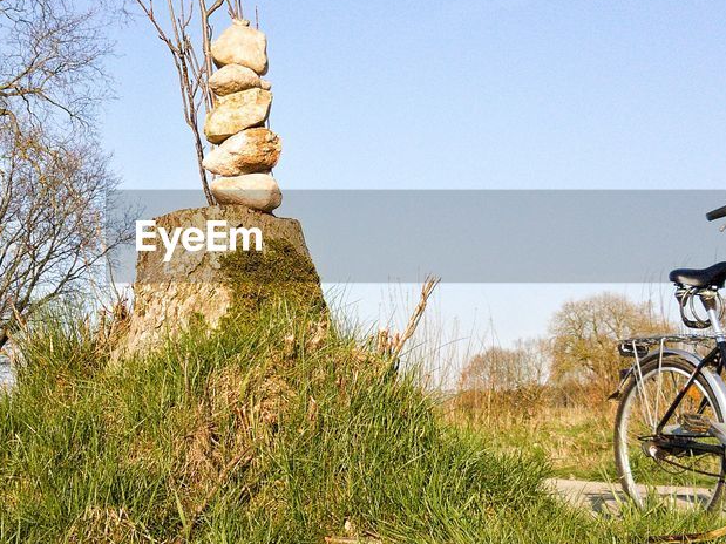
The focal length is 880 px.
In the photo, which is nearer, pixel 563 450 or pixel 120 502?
pixel 120 502

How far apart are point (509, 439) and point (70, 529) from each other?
16.8 feet

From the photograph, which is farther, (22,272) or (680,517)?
(22,272)

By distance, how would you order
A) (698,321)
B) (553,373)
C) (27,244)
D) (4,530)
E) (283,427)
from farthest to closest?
(27,244) > (553,373) > (698,321) > (283,427) > (4,530)

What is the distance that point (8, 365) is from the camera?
4.39m

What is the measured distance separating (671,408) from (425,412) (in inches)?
60.5

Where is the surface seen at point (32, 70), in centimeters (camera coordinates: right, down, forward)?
(-622, -378, 1613)

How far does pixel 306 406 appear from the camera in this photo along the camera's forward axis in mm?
3828

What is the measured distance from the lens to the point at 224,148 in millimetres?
5610

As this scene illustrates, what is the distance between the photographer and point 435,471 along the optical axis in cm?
372

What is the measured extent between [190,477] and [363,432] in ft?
2.50

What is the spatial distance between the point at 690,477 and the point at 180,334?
4073 mm

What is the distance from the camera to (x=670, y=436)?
4721 millimetres

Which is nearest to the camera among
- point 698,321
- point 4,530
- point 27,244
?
point 4,530

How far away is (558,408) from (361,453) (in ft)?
24.1

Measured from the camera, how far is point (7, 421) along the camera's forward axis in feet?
12.4

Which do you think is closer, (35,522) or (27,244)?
(35,522)

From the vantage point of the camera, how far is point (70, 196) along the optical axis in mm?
18354

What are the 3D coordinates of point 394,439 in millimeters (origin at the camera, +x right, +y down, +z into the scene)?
(134, 722, 3852)

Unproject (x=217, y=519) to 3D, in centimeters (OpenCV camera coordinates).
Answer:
(-54, 92, 328)

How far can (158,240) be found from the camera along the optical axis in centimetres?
512

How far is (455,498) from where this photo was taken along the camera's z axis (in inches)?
145

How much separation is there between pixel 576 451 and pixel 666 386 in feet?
10.00
